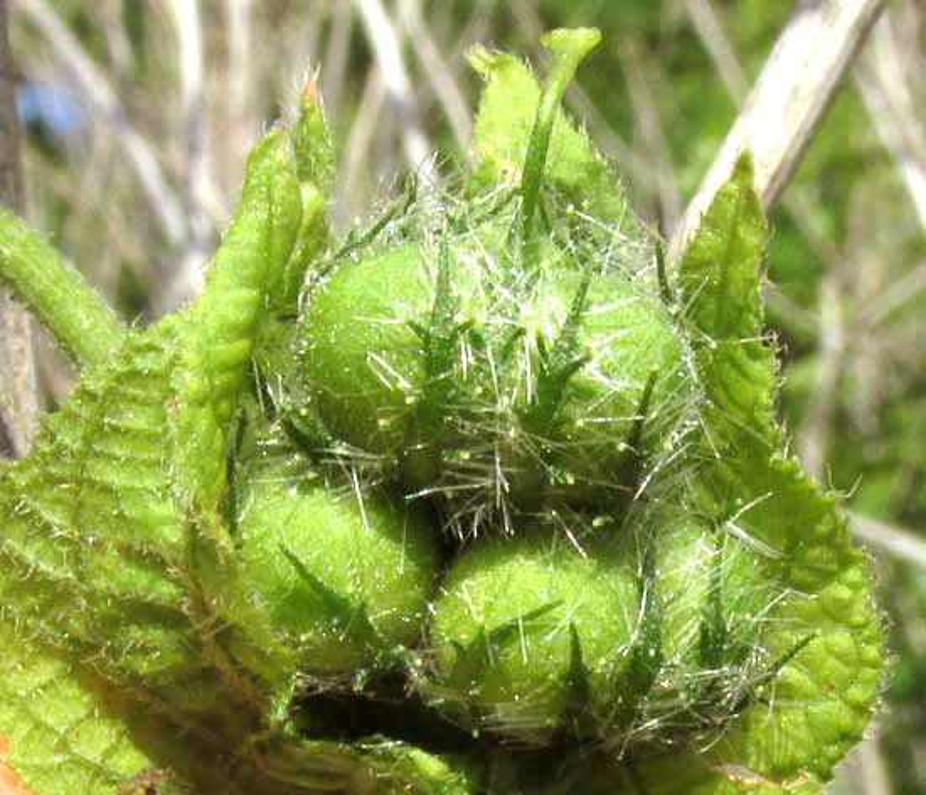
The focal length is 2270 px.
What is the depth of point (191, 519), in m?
0.050
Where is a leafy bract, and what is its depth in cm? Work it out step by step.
Location: (776, 534)
Opposite edges: (736, 165), (807, 787)
Apparent size = √((807 - 736)² + (787 - 165)²) = 626 px
True size ≈ 1.5 cm
Distance from the camera = focal length · true size / apparent size = 2270 · 1.5 / 626 = 5.4 cm
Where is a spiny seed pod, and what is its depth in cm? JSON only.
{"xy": [494, 359], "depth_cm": 5.1}
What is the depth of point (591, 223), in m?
0.055
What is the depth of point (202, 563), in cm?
5.1
